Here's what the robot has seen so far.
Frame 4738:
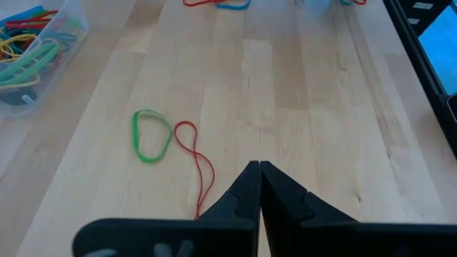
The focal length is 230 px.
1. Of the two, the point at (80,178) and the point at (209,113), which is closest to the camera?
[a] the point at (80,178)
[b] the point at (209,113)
a
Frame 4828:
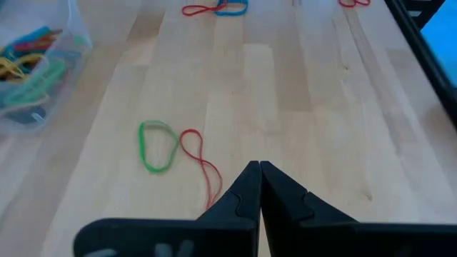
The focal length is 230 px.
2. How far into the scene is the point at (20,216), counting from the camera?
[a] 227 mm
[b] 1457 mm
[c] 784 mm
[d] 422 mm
a
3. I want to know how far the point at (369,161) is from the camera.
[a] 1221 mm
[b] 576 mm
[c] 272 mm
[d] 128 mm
c
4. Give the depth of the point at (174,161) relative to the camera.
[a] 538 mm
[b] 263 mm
b
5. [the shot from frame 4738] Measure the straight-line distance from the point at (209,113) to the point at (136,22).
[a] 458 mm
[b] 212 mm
b
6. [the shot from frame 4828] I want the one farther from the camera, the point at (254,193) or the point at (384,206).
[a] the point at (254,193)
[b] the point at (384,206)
b
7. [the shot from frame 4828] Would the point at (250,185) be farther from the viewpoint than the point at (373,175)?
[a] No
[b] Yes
a
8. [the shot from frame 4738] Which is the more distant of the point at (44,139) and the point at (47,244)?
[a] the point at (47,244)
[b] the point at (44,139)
b
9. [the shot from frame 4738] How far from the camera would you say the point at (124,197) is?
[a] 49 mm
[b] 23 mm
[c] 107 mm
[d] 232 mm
d
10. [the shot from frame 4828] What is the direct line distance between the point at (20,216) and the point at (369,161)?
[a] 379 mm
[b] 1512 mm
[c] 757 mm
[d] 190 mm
a
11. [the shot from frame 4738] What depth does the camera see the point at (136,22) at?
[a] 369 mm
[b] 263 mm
a
